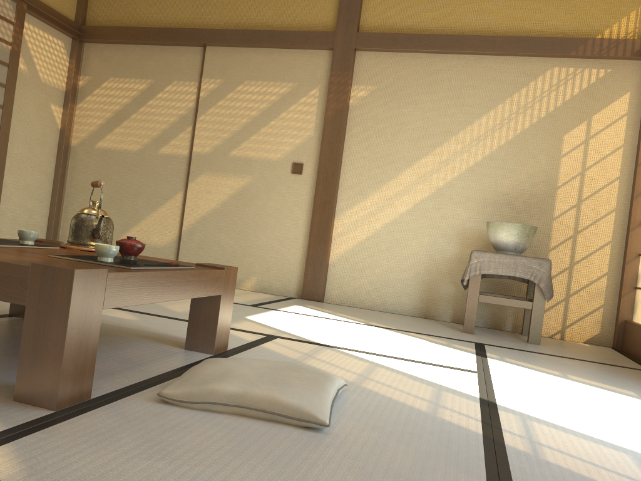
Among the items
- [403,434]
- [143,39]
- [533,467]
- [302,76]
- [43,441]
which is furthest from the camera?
[143,39]

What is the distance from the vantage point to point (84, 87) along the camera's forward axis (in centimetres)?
563

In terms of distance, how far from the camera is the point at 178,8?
5.36 m

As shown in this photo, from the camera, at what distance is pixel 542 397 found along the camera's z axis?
2.20m

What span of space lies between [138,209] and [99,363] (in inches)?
149

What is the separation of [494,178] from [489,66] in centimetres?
93

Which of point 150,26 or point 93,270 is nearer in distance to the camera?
point 93,270

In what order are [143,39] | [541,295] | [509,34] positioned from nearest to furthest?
1. [541,295]
2. [509,34]
3. [143,39]

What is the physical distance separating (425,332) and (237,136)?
8.51ft

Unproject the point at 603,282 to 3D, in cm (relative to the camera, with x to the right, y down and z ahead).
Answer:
(219, 33, 430)

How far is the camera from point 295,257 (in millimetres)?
4958

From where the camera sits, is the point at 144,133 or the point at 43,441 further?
the point at 144,133

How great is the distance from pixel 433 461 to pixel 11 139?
499 centimetres

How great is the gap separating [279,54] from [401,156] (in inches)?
58.5

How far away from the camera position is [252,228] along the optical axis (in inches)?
200

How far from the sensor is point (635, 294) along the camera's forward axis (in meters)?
4.17

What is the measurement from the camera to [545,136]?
4.45 m

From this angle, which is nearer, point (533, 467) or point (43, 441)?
point (43, 441)

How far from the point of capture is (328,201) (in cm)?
482

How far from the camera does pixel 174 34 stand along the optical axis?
528 centimetres

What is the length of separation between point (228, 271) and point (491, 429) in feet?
3.74

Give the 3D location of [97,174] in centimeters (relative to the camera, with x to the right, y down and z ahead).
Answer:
(-223, -66, 555)

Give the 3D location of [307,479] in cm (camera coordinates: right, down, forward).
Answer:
(-3, 50, 115)
